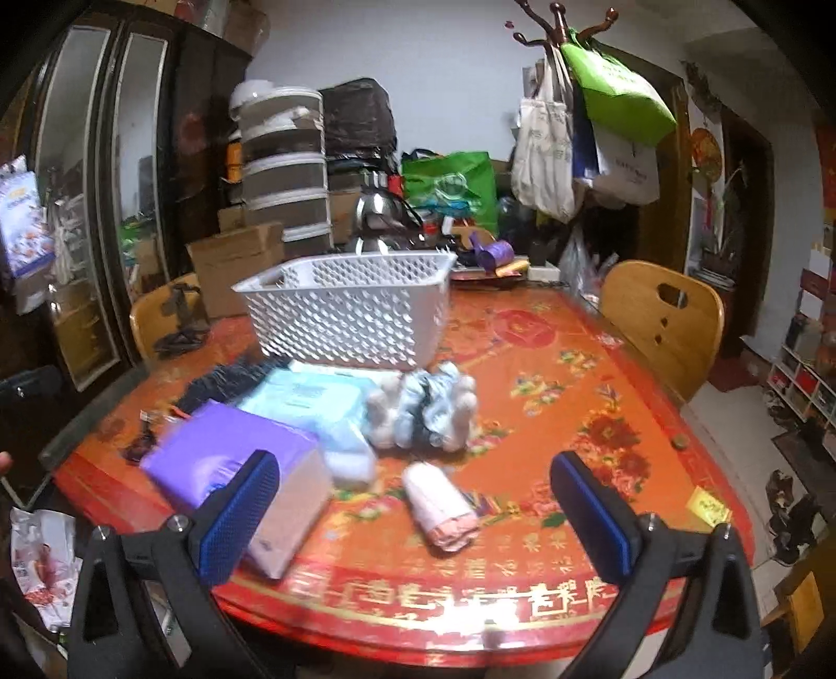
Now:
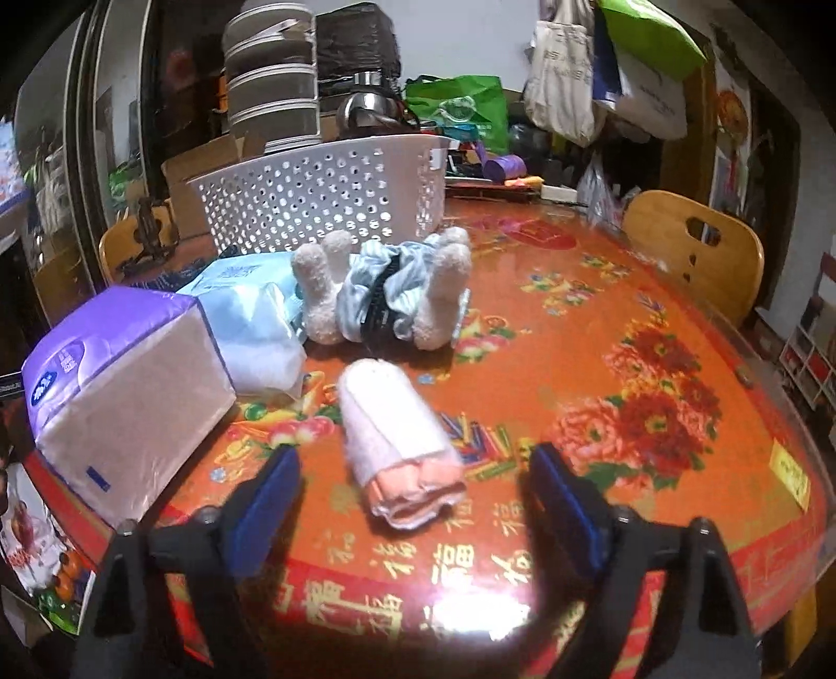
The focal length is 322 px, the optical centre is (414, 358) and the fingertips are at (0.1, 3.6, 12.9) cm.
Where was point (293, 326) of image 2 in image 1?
[366, 440]
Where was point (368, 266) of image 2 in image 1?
[411, 400]
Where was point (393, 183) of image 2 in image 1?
[416, 318]
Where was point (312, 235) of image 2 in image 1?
[350, 350]
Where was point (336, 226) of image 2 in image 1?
[371, 346]
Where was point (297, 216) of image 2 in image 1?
[338, 335]
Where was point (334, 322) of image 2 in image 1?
[391, 437]
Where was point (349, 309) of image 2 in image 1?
[401, 429]
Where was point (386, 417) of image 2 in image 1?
[437, 497]
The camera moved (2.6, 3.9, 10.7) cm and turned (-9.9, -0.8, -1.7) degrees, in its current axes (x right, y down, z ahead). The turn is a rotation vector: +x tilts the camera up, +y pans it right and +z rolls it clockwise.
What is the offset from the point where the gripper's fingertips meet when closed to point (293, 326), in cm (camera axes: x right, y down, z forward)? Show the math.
Same point in image 1: (366, 440)
Lens distortion: small
With the camera's turn undone = (366, 440) rotated by (9.9, 0.8, 1.7) degrees = (370, 381)
Disparity in x = 370 - 293 = 77 px
Pixels from centre = 370 - 414 = -44 px
Depth = (focal length · move right - pixels from centre · move ahead) / disparity = (322 · 2.6 - (-44) · 10.7) / 77 = (837.2 - (-470.8)) / 77 = 1308 / 77 = 17.0 cm
Right of the camera ≈ -6.7 cm
Down from the camera ≈ -1.8 cm
From the fingertips = (right, down, depth) - fingertips = (-6.7, -1.8, 17.0) - (0.1, 3.6, 12.9) = (-6.8, -5.4, 4.1) cm
Between the fingers? no
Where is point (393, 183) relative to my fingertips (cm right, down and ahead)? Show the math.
Same point in image 1: (416, 318)
Lens distortion: too large to triangulate
Estimated depth ≈ 23.7 cm
Right of the camera ≈ -1.8 cm
Down from the camera ≈ -14.5 cm
From the fingertips = (right, down, depth) - fingertips = (-1.8, -14.5, 23.7) - (0.1, 3.6, 12.9) = (-1.9, -18.1, 10.8) cm
Between the fingers? no
